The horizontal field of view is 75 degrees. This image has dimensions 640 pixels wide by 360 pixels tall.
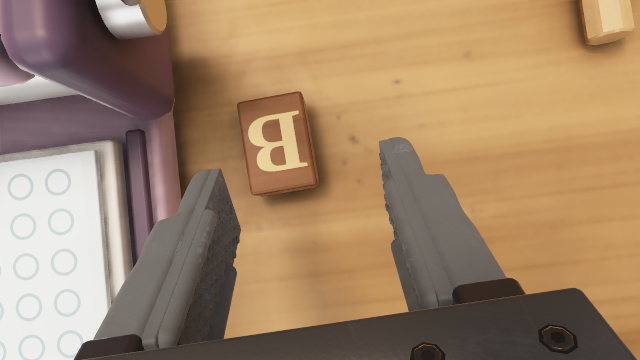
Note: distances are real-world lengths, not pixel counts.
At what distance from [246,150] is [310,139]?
34 millimetres

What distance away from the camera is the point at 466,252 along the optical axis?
88mm

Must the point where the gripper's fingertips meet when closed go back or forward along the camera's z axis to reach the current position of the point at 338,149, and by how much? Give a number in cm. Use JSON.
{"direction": "forward", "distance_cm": 8.3}

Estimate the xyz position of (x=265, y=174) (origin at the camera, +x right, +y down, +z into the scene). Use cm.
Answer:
(-2.8, -0.3, 21.4)

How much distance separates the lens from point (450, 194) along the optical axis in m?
0.108

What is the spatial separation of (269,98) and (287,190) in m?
0.049

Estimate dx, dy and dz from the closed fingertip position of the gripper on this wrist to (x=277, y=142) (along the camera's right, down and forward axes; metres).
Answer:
(-0.017, -0.022, 0.061)

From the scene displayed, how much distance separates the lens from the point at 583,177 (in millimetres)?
227

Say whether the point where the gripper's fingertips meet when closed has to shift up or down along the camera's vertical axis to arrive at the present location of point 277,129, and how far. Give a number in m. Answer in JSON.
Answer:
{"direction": "up", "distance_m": 0.029}

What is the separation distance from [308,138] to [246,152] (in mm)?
33

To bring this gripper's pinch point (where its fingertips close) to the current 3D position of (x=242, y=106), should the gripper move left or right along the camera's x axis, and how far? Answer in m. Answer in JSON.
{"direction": "left", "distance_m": 0.035}

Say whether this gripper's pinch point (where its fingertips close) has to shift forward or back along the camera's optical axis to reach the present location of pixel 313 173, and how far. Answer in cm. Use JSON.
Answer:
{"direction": "forward", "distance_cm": 6.0}

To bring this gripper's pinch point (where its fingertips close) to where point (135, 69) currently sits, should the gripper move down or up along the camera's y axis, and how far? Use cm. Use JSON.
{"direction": "up", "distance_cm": 4.6}

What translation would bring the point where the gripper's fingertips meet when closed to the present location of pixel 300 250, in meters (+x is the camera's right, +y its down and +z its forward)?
(-0.006, 0.037, 0.080)

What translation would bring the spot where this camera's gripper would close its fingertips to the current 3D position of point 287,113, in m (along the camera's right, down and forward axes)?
(-0.012, -0.037, 0.062)

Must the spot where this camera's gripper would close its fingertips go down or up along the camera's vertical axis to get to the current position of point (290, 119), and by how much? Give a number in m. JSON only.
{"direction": "up", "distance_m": 0.034}

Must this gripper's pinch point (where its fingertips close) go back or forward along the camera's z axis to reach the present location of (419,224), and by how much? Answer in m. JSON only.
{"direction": "back", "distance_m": 0.053}

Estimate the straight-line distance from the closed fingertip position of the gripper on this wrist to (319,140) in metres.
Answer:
0.087

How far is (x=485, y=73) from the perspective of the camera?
234 millimetres

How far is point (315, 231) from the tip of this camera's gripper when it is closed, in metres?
0.085
